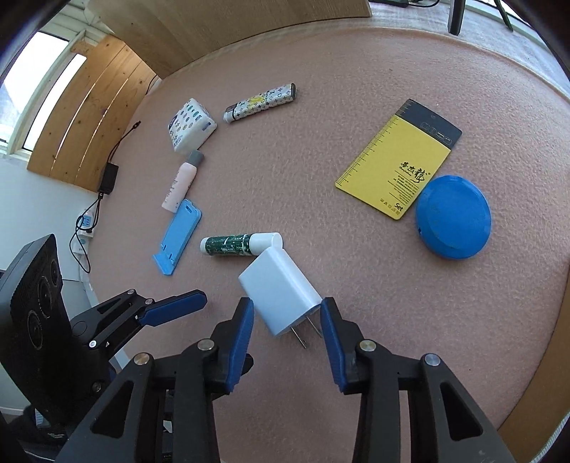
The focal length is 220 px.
Question: How far off is pixel [100, 285] from whoever took this picture?
Answer: 34.5 centimetres

Question: Pixel [136, 179] vs pixel [143, 307], which is nearer the lens?
Answer: Pixel [143, 307]

Question: Does the camera see pixel [213, 101] at a greater distance than pixel [385, 331]? Reply YES or NO.
Answer: YES

Question: Please verify whether the lens is less than 28 centimetres from pixel [252, 189]. Reply YES or NO.
Answer: YES

Question: What's the z-distance of pixel [286, 291] from the camera?
Answer: 12.1 centimetres

Question: What's the spatial distance between pixel [213, 101] and pixel [252, 189]?
Answer: 17.1 centimetres

